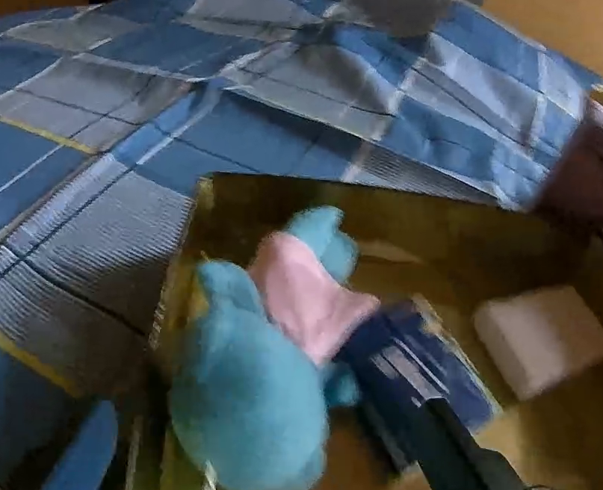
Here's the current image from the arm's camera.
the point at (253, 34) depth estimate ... 545 mm
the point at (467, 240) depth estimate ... 278 mm
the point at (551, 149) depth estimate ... 488 mm
